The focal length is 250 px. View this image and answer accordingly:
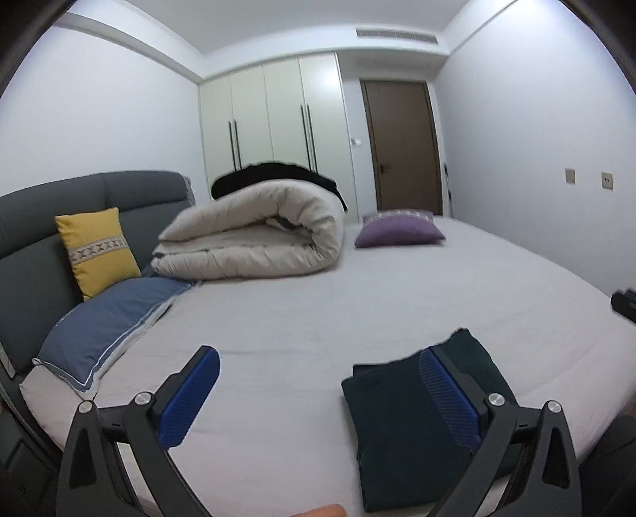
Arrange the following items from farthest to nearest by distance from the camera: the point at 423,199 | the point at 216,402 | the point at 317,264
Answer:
the point at 423,199
the point at 317,264
the point at 216,402

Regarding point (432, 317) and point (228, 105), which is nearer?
point (432, 317)

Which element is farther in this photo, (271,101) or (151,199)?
(271,101)

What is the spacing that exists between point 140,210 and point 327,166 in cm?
171.4

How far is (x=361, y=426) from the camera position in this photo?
260 millimetres

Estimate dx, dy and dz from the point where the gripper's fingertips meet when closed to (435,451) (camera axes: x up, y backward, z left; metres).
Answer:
(-0.164, -0.067, -0.131)

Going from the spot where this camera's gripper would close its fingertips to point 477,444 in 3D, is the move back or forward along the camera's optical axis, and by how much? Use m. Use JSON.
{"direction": "back", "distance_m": 0.081}

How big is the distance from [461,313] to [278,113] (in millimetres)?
2408

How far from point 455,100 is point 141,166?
3052mm

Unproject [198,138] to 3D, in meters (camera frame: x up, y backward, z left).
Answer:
(1.437, -2.058, 1.280)

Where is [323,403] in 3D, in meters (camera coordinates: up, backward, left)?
(-0.202, -0.344, -0.006)

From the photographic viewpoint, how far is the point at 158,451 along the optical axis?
0.040 m

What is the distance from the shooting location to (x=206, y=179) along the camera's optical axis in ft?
7.418

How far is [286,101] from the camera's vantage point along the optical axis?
1.976 metres

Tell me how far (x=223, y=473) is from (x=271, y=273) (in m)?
0.708

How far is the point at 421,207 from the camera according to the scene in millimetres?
2831

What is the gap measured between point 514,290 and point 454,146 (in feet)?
8.339

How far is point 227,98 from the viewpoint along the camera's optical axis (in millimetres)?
1966

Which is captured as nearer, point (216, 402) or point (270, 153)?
point (216, 402)

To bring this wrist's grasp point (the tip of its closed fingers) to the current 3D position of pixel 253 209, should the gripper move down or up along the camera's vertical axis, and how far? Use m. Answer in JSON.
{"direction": "up", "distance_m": 0.272}

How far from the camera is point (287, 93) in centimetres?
194.0

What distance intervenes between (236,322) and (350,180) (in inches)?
79.61

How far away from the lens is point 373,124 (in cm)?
246.6

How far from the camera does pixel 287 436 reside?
11.37 inches

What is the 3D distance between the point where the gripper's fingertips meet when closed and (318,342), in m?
0.387

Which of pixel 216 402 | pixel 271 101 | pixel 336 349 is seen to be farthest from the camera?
pixel 271 101

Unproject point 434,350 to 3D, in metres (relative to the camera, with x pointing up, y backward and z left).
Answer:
(-0.034, -0.095, -0.051)
